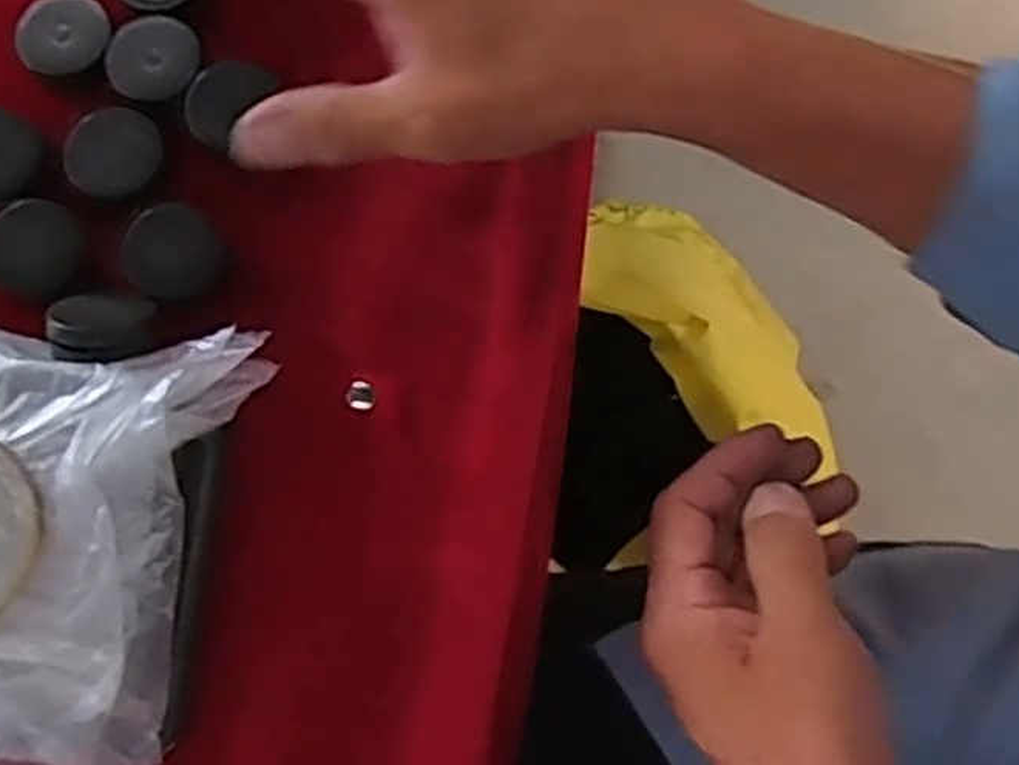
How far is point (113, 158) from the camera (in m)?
0.350
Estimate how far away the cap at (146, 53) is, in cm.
36.2
